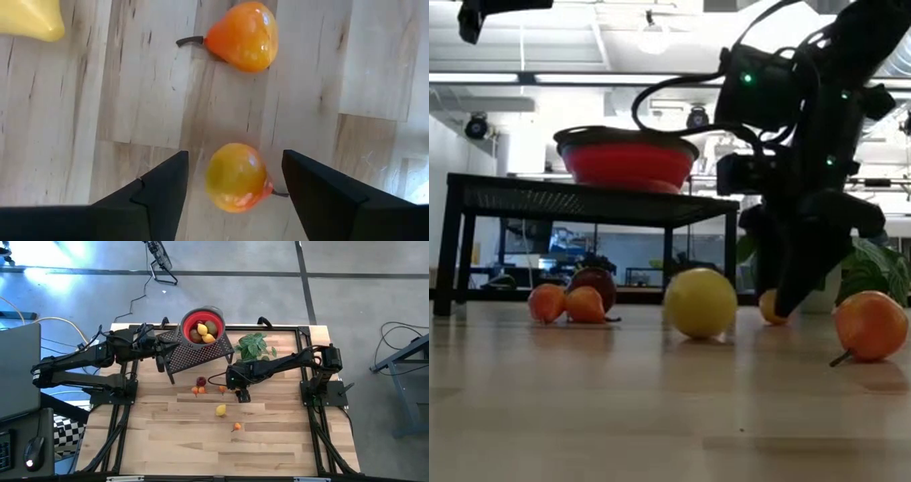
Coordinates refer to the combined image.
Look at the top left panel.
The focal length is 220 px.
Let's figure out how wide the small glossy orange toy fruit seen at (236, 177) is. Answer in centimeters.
Roughly 3.1 centimeters.
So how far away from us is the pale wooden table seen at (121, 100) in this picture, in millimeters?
Roughly 114 millimeters.
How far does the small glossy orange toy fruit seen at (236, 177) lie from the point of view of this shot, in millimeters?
Roughly 98 millimeters.
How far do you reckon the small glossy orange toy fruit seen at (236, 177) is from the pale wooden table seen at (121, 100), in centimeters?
Roughly 7.1 centimeters.
